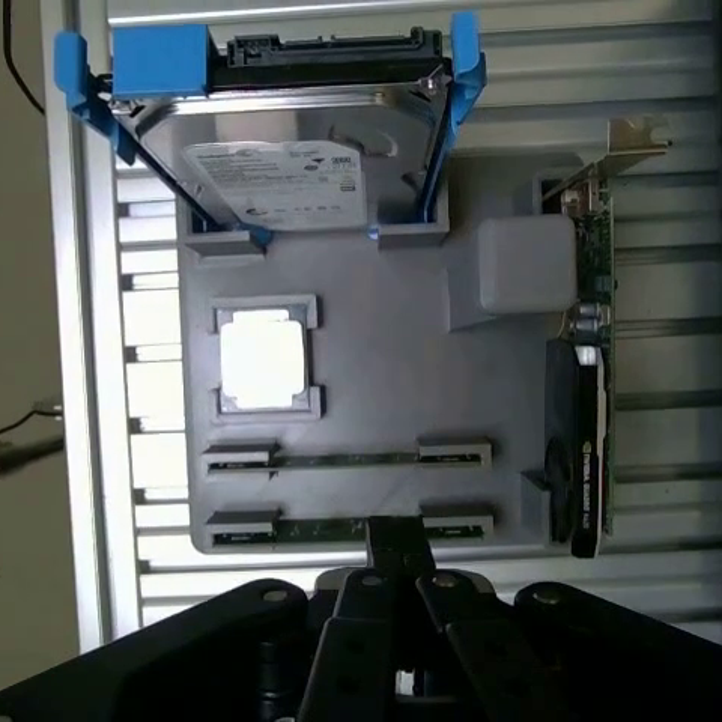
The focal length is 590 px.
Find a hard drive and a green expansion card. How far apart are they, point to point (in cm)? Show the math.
Hard drive: pixel (285, 172), depth ≈ 21.8 cm
Green expansion card: pixel (590, 393), depth ≈ 23.8 cm
Offset in the image plane ≈ 14.6 cm
Depth offset = 23.8 - 21.8 = 2.0 cm
Total distance = √(offset in the image plane² + depth offset²) = √(14.6² + 2.0²) = 14.7 cm
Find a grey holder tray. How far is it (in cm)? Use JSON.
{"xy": [382, 378], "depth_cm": 31.2}
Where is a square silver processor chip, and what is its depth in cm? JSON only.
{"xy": [266, 366], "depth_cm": 30.1}
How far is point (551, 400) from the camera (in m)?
0.27
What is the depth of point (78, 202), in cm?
32.7
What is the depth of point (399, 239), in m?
0.29
